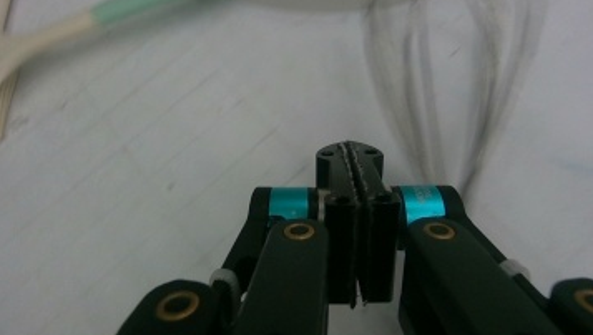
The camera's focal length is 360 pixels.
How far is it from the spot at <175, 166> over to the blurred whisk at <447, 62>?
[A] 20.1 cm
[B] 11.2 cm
[B] 11.2 cm
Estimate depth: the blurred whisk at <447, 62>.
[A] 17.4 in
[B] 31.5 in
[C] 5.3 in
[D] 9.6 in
[C] 5.3 in
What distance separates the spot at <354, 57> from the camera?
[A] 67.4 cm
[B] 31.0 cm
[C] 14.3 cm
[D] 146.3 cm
[C] 14.3 cm
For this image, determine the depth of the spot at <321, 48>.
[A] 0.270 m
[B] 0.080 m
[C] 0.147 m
[C] 0.147 m
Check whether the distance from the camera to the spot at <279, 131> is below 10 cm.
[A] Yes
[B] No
[B] No
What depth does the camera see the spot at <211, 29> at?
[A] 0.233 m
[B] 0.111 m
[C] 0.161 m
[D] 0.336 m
[C] 0.161 m
